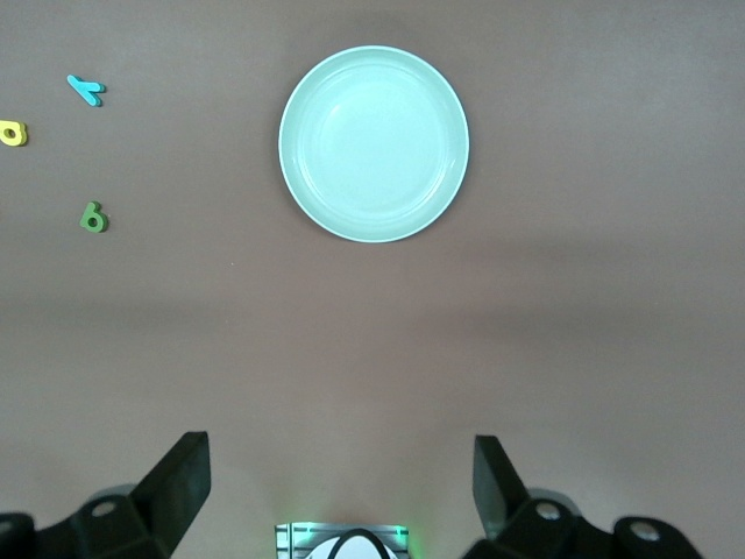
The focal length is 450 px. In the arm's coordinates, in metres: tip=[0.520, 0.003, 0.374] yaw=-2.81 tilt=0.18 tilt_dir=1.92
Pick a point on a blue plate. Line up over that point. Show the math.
Blue plate: pixel (374, 128)
Spot straight below the gripper: (361, 242)
Offset right in the picture: about 0.015 m
Offset up in the picture: about 0.122 m
Picture right, in the arm's axes = (cos(yaw), sin(yaw)) = (cos(-2.81), sin(-2.81)) = (-0.946, -0.326)
Picture up, in the arm's axes = (-sin(yaw), cos(yaw)) = (0.326, -0.946)
Move = offset right * picture right + offset up * picture up = 0.015 * (-0.946, -0.326) + 0.122 * (0.326, -0.946) = (0.026, -0.120) m
New position = tip + move = (0.520, 0.003) + (0.026, -0.120) = (0.546, -0.117) m
Length of the move = sqrt(0.026^2 + (-0.120)^2) = 0.123 m
Lined up before moving (within 0.02 m)? 0.123 >= 0.02, so no
